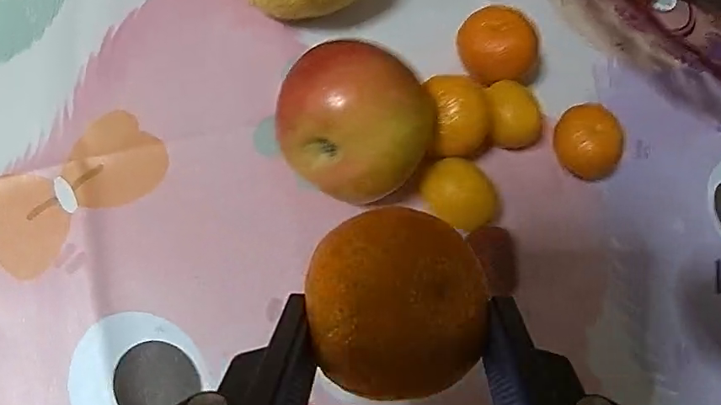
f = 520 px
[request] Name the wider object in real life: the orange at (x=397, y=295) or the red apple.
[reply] The red apple
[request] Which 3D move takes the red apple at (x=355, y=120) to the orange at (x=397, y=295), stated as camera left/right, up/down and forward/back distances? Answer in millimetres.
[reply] 16 millimetres right; 46 millimetres down; 101 millimetres back
